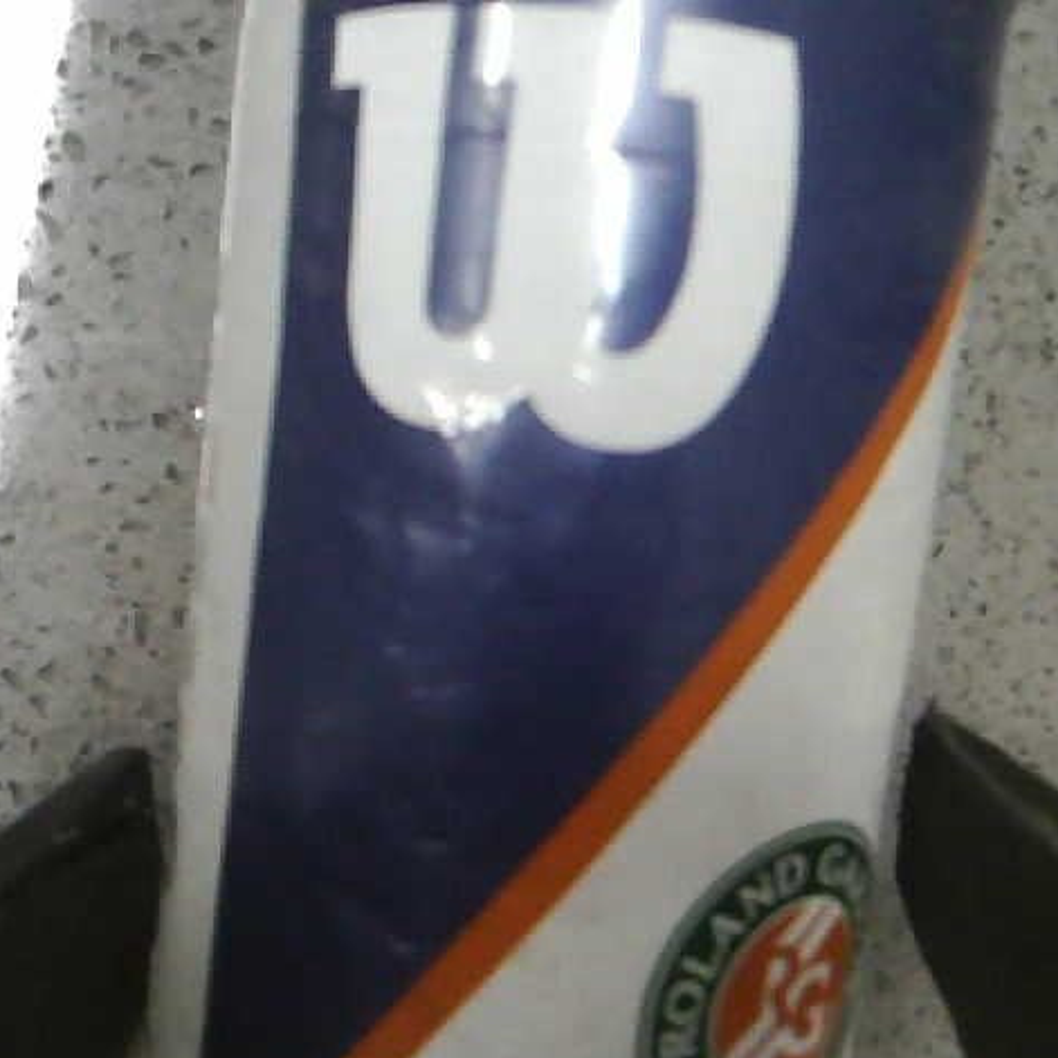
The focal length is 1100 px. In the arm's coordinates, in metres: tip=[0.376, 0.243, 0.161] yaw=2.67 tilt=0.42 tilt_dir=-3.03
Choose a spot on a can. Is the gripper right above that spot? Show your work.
Can: pixel (591, 293)
Going straight down, the gripper lands at: (540, 816)
Gap right in the image ~ -0.009 m, after correcting for the viewing angle (in raw pixels, the point is right of the landing spot)
Gap up in the image ~ 0.051 m
Image right, in the arm's axes = (cos(yaw), sin(yaw)) = (cos(2.67), sin(2.67)) = (-0.891, 0.454)
Image up, in the arm's axes = (-sin(yaw), cos(yaw)) = (-0.454, -0.891)
Move = gap right * image right + gap up * image up = -0.009 * (-0.891, 0.454) + 0.051 * (-0.454, -0.891) = (-0.015, -0.050) m
New position = tip + move = (0.376, 0.243) + (-0.015, -0.050) = (0.361, 0.193) m
Distance to move = sqrt((-0.015)**2 + (-0.050)**2) = 0.052 m
Lined up (within 0.02 m)? 0.052 >= 0.02, so no
